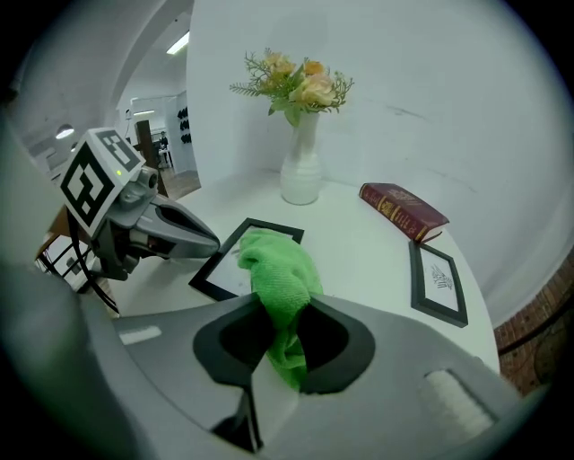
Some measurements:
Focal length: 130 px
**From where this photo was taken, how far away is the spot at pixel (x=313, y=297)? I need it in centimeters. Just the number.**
8.2

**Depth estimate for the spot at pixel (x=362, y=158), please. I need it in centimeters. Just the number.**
39.5

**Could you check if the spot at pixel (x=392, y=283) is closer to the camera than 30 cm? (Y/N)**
Y.

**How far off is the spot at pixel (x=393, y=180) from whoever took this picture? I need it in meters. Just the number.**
0.384

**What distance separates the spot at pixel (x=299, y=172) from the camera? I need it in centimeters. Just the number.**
26.8

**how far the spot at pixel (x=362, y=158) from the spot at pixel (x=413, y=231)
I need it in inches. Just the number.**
11.5

